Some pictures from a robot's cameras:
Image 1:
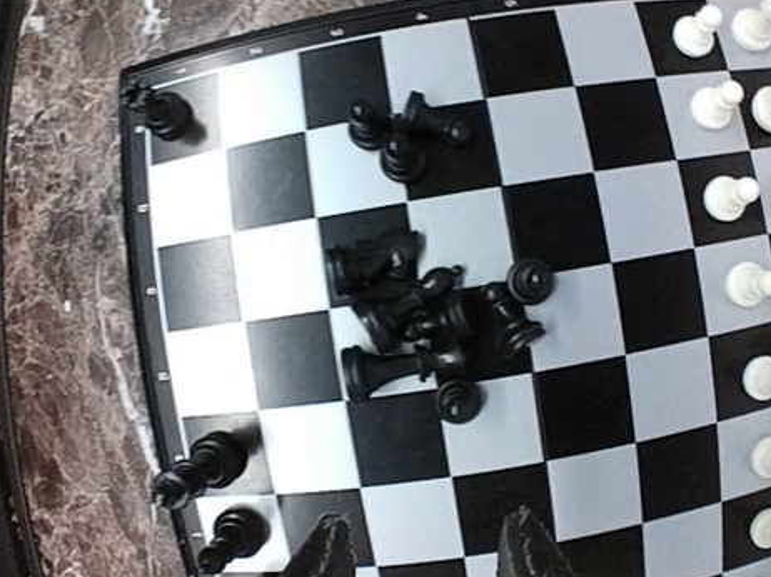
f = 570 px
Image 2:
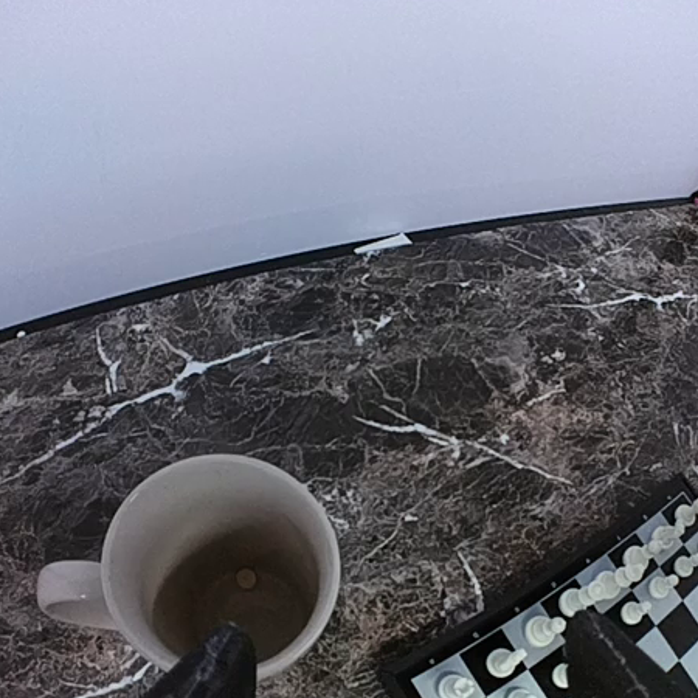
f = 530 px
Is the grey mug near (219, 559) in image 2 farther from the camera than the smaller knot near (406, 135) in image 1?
yes
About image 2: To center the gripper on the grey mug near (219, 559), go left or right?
left
